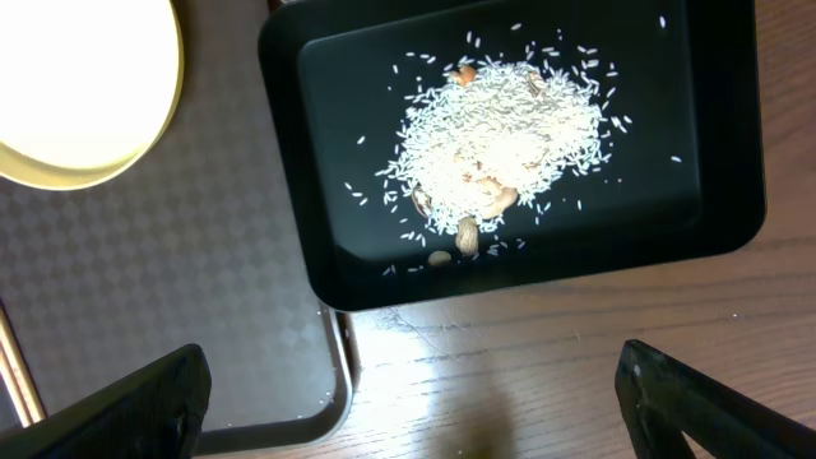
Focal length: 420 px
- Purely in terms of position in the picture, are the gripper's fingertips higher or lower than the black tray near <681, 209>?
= lower
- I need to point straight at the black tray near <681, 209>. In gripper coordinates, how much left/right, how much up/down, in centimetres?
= 18.3 right, then 3.1 down
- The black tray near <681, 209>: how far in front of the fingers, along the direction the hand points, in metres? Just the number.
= 0.183
